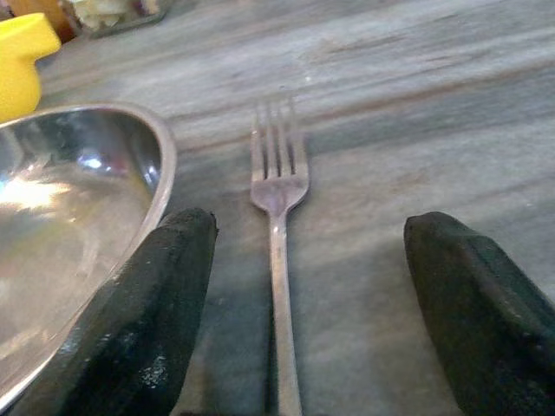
1. What's the camera's distance to the fork at column 275, row 261? [cm]
10.4
2. What's the camera's distance to the surface at column 415, row 19? [cm]
21.0
3. What's the camera's distance to the surface at column 83, row 42? [cm]
35.6
4. What's the camera's distance to the surface at column 202, row 42? [cm]
27.4
5. What's the camera's distance to the surface at column 339, row 110? [cm]
15.7
6. What's the camera's distance to the surface at column 171, row 337? [cm]
6.9
